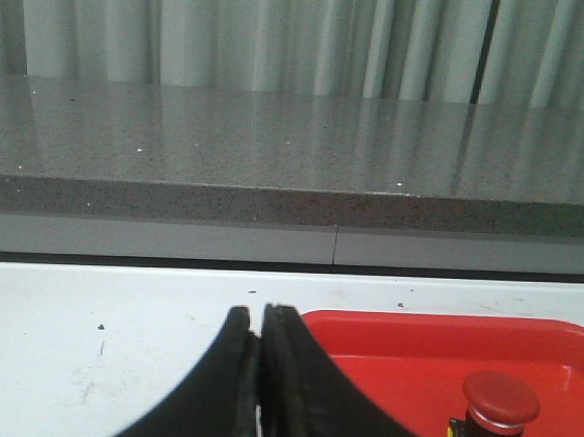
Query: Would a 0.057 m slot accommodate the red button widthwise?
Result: Yep
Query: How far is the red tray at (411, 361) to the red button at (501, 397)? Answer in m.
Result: 0.148 m
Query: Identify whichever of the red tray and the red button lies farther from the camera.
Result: The red tray
